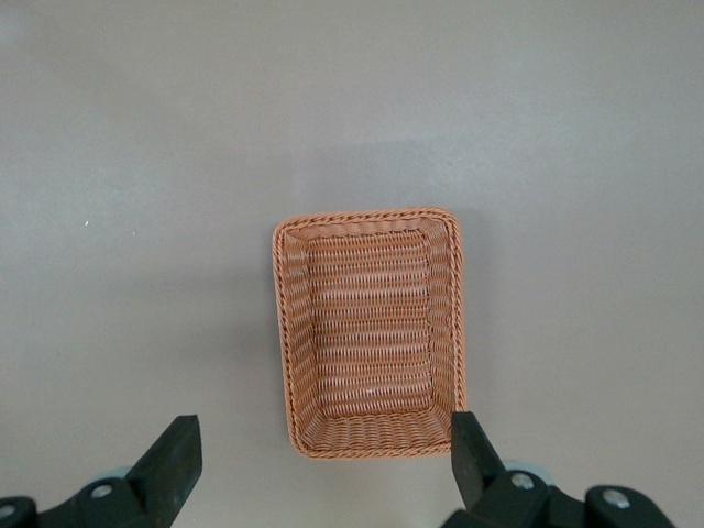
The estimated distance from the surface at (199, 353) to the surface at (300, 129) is 14.1 inches.
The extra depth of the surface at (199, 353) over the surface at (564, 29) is 3.4 inches.
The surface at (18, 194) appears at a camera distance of 24.1 inches.
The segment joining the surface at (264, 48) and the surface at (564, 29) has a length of 15.5 inches.
